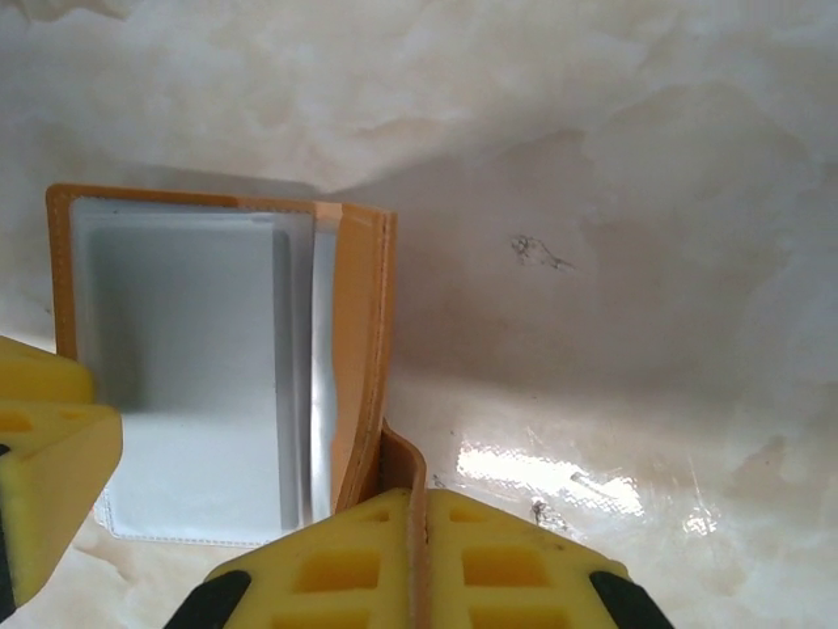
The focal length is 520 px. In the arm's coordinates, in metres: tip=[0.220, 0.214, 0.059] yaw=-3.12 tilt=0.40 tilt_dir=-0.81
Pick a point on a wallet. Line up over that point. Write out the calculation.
Wallet: at (228, 317)
Spot straight below the gripper: (472, 420)
Offset right in the image ≈ -0.063 m
Offset up in the image ≈ 0.029 m
Image right, in the arm's axes = (cos(yaw), sin(yaw)) = (cos(-3.12), sin(-3.12)) = (-1.000, -0.022)
Image up, in the arm's axes = (-sin(yaw), cos(yaw)) = (0.022, -1.000)
Move = offset right · image right + offset up · image up = -0.063 · (-1.000, -0.022) + 0.029 · (0.022, -1.000) = (0.064, -0.028) m
Target = tip + move = (0.220, 0.214) + (0.064, -0.028) = (0.284, 0.186) m
Length of the move = √(0.064² + (-0.028)²) = 0.070 m
Lined up already (within 0.02 m)? 0.070 ≥ 0.02, so no
